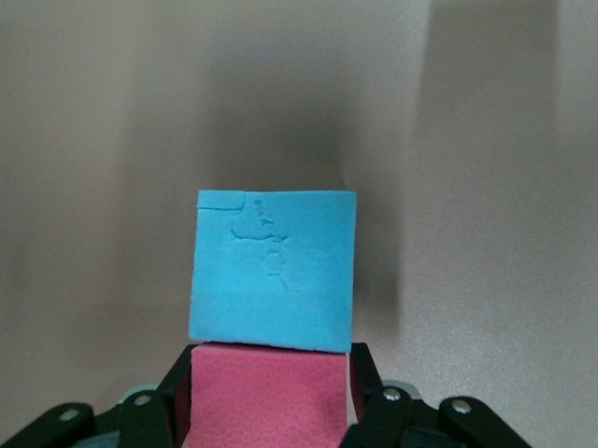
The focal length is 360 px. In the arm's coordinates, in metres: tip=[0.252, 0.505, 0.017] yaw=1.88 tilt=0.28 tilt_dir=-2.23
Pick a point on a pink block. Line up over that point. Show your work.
Pink block: at (258, 397)
Going straight down, the gripper lands at: (277, 356)
Error right in the image ≈ 0.002 m
Error up in the image ≈ -0.005 m
Image right, in the arm's axes = (cos(yaw), sin(yaw)) = (cos(1.88), sin(1.88)) = (-0.304, 0.953)
Image up, in the arm's axes = (-sin(yaw), cos(yaw)) = (-0.953, -0.304)
Move = error right × image right + error up × image up = 0.002 × (-0.304, 0.953) + (-0.005) × (-0.953, -0.304) = (0.004, 0.003) m
Target = tip + move = (0.252, 0.505) + (0.004, 0.003) = (0.256, 0.508) m
Length of the move = √(0.004² + 0.003²) = 0.005 m
Already lined up (within 0.02 m)? 0.005 < 0.02, so yes
